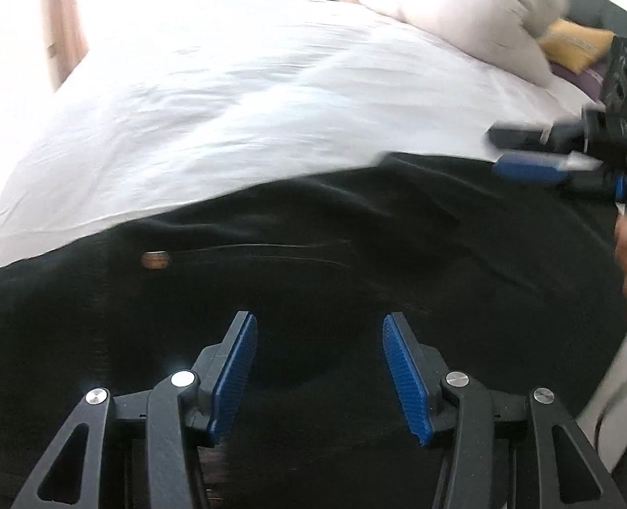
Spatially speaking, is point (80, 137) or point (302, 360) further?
point (80, 137)

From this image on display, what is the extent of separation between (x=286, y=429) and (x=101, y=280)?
0.13 metres

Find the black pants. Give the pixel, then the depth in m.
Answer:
(308, 269), 0.174 m

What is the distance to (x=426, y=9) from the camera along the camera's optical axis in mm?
861

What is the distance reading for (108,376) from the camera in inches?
4.77

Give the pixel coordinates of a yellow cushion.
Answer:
(575, 42)

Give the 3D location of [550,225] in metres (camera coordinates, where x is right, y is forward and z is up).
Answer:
(0.243, 0.248, 0.027)

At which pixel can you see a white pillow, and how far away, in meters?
(468, 4), 0.682 meters

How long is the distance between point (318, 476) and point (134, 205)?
0.699ft

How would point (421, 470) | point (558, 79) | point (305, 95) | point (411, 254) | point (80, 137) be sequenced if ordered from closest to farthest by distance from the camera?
1. point (421, 470)
2. point (411, 254)
3. point (80, 137)
4. point (305, 95)
5. point (558, 79)

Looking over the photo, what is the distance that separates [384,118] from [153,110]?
270 mm

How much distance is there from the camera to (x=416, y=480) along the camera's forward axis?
0.383 feet

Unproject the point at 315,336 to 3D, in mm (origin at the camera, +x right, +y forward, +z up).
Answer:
(1, 156, -42)

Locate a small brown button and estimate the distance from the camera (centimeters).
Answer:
[157, 260], 16.2 centimeters

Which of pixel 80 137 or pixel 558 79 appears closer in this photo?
pixel 80 137

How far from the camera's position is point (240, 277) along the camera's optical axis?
16.4 cm

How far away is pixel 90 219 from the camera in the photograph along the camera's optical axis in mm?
188

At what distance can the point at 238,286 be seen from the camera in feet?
0.53

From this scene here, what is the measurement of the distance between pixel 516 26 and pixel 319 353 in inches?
44.64

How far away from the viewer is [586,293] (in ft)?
0.68

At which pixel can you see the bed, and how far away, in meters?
(228, 104), 0.308 meters

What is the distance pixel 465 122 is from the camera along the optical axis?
1.264 feet
